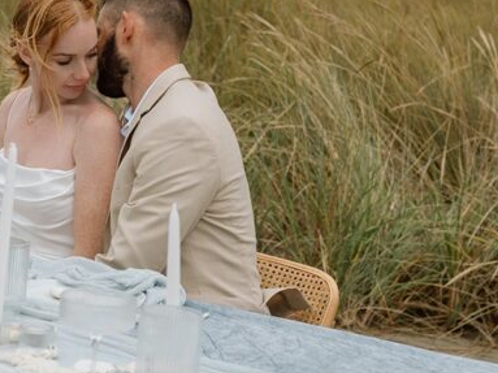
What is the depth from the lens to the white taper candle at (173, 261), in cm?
218.4
